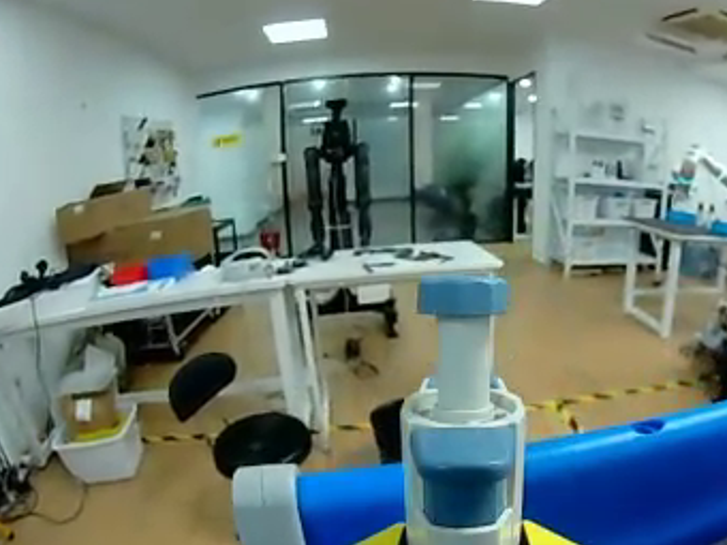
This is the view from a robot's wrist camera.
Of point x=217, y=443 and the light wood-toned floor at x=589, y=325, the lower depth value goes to point x=217, y=443.
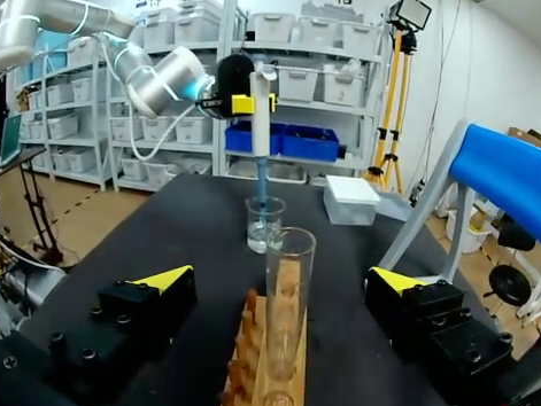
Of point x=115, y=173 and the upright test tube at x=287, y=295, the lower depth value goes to the upright test tube at x=287, y=295.
